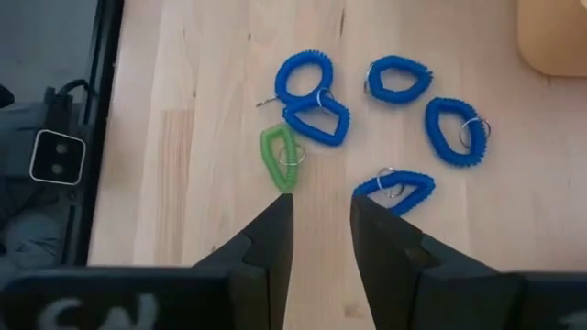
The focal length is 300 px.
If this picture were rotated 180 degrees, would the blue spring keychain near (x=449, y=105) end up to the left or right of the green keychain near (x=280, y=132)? left
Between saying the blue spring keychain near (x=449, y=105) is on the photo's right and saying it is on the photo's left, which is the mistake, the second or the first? the second
